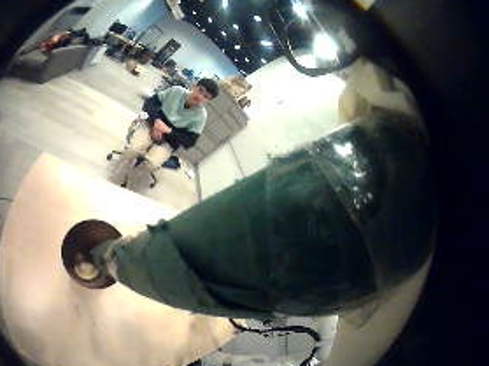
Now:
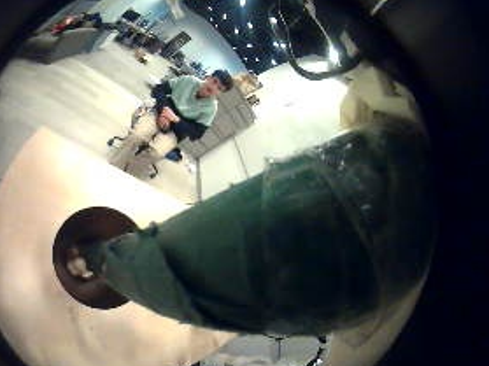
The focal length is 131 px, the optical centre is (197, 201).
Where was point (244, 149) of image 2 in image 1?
[240, 151]
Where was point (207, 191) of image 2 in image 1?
[207, 193]
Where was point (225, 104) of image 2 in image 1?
[217, 109]
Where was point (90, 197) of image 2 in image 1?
[93, 209]
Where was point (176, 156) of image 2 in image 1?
[173, 164]
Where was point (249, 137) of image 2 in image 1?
[244, 138]
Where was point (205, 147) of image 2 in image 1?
[202, 153]
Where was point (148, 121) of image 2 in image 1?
[142, 134]
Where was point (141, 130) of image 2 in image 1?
[136, 143]
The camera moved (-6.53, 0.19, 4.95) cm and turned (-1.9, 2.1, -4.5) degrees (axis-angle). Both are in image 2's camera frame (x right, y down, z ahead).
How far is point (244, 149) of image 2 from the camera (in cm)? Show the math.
Same point in image 1: (240, 151)
Lens distortion: small
With the camera's turn undone = (240, 151) rotated by (1.9, -2.1, 4.5) degrees = (239, 150)
Disparity in x = 239 - 244 = -5 px, too small to triangulate
Depth ≈ 188.7 cm
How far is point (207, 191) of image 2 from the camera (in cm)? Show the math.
Same point in image 1: (207, 193)
Lens distortion: small
With the camera's turn undone = (207, 193) rotated by (1.9, -2.1, 4.5) degrees = (203, 189)
Disparity in x = 203 - 207 = -4 px, too small to triangulate
Depth ≈ 205.8 cm
